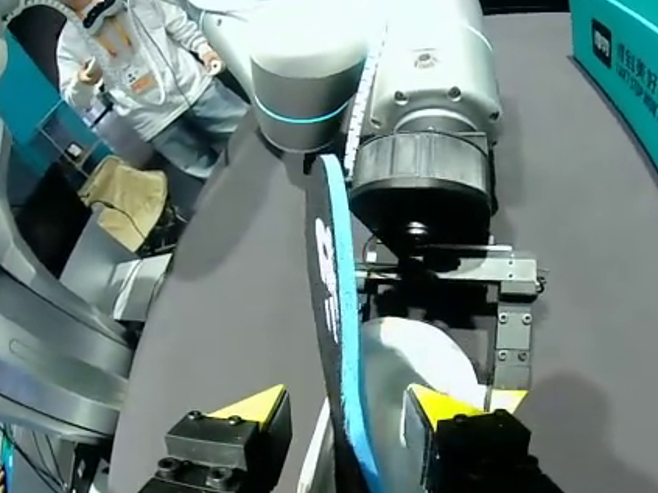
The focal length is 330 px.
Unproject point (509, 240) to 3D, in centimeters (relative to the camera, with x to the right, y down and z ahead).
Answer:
(14.8, -0.7, 24.4)

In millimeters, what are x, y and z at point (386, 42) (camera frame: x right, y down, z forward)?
(40, -152, 208)

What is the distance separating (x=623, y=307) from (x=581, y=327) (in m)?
0.042

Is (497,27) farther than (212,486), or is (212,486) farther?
(497,27)

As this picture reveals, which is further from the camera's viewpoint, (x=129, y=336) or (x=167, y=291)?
(x=129, y=336)

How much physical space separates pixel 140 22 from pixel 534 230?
1.347m

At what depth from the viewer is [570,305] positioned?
0.627 feet

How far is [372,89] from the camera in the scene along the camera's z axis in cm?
22.1

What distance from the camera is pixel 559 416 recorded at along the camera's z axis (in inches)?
6.04

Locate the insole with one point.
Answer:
(333, 269)

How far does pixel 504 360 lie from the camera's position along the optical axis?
15.1cm

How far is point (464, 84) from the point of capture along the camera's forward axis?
0.566ft

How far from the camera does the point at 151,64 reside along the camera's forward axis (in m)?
0.952

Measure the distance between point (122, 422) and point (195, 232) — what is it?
28.1 cm

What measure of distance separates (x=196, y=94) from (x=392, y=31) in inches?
43.91

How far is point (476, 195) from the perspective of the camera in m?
0.124

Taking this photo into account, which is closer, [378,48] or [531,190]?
[378,48]

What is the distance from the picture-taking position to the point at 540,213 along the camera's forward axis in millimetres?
244
